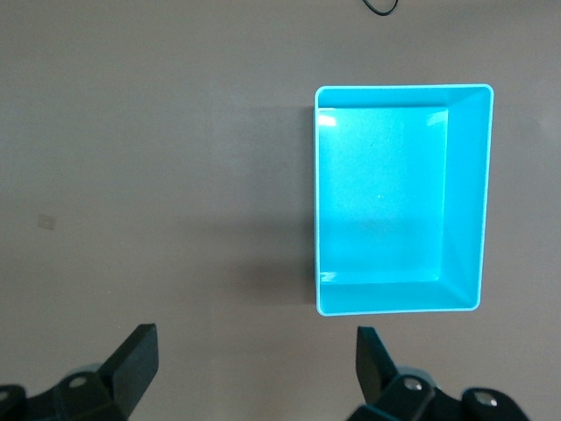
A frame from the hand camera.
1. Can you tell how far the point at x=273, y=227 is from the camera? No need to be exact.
22 inches
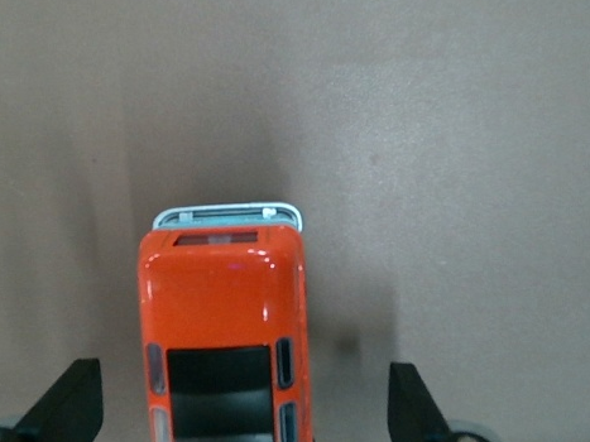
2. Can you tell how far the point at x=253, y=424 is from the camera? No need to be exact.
5 inches
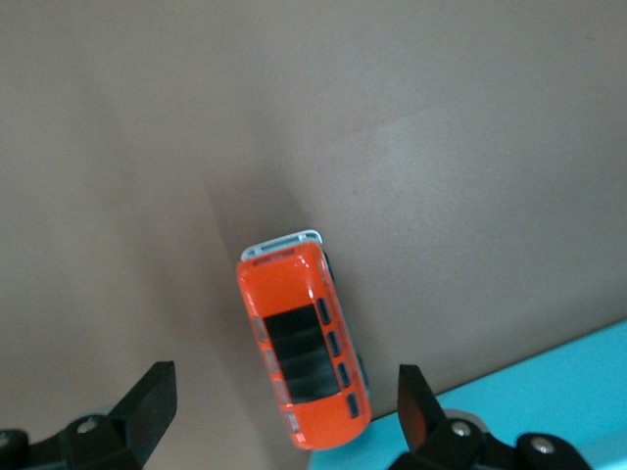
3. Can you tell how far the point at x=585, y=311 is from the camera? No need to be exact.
10 inches
